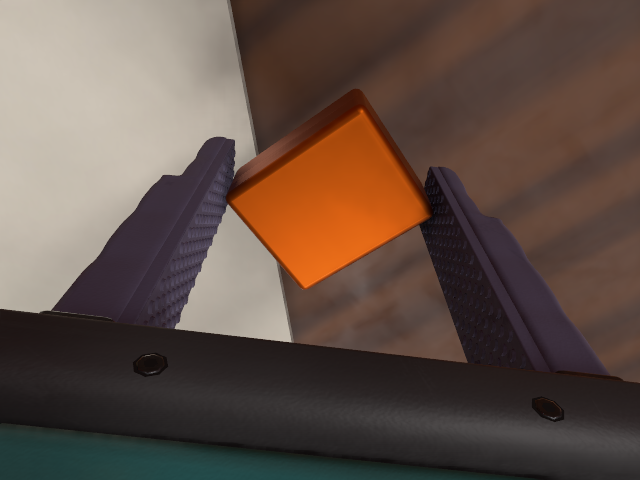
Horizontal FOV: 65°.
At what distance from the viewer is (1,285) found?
28.3 cm

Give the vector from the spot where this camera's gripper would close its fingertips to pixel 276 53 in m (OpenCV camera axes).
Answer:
(-0.024, -0.061, 0.024)

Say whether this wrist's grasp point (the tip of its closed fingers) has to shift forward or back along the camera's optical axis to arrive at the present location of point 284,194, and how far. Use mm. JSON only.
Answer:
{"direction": "back", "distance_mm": 29}

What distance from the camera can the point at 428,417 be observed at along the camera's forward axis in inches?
2.76

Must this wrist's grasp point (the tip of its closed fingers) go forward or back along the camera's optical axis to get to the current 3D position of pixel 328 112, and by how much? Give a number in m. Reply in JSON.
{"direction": "back", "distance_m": 0.026}

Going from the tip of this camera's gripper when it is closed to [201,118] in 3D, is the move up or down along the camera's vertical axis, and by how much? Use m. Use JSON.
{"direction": "up", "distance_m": 0.033}

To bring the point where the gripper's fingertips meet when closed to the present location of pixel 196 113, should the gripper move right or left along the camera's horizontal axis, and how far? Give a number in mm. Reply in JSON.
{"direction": "left", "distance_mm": 62}

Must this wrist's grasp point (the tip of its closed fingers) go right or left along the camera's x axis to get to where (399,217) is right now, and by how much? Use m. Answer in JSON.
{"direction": "right", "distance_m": 0.025}

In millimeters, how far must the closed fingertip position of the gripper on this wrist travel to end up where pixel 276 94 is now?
60

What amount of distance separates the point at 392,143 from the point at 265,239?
2.28 inches

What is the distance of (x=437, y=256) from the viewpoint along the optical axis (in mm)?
176

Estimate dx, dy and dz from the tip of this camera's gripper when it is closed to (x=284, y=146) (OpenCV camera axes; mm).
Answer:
(-17, -9, -25)

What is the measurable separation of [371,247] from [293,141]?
0.048m

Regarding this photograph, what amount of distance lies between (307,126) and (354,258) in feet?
0.171

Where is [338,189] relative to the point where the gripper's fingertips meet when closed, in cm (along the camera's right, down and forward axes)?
(0.3, 0.7, -3.0)

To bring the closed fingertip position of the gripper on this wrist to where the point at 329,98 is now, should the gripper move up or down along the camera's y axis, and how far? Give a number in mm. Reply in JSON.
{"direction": "up", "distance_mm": 43}

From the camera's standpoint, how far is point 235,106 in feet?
0.768

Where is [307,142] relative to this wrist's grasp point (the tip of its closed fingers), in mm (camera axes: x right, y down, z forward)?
(-8, -8, -37)

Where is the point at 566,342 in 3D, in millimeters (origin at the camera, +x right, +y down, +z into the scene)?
(53, 22, 108)

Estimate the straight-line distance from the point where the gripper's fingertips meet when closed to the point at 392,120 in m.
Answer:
0.059
